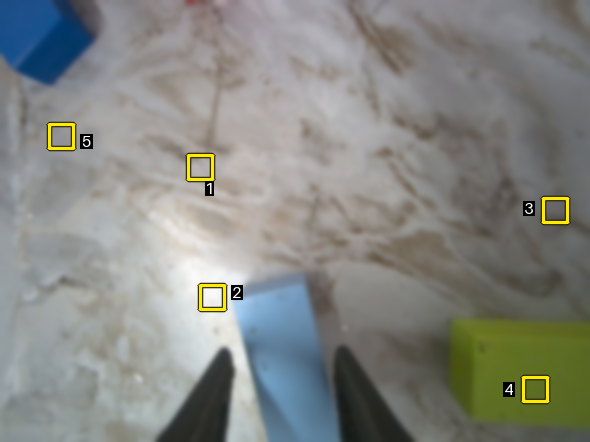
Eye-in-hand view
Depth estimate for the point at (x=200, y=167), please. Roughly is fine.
It's 11 centimetres away.

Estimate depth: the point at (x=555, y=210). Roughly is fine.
10 centimetres.

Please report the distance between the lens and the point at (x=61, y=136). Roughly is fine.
Close to 11 centimetres.

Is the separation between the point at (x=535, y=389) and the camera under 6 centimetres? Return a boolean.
false

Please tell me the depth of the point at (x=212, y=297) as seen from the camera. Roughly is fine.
The camera is 11 centimetres from the point at (x=212, y=297).

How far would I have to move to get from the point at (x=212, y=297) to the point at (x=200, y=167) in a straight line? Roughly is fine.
5 centimetres

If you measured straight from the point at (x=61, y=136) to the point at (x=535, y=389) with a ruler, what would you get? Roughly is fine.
About 22 centimetres apart.

